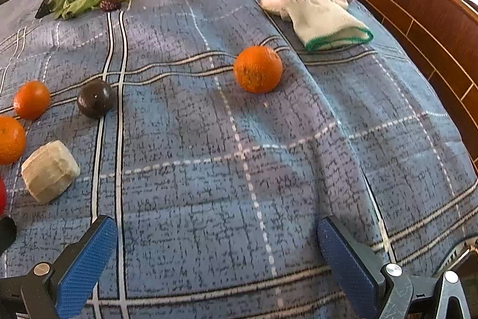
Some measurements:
Would the white glove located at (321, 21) have to shift to the right or to the left to be centred horizontally in the shot?
(A) left
(B) right
(A)
Is the 0.01 m finger gap wide enough to fit the orange located at (258, 67)?
(A) Yes
(B) No
(B)
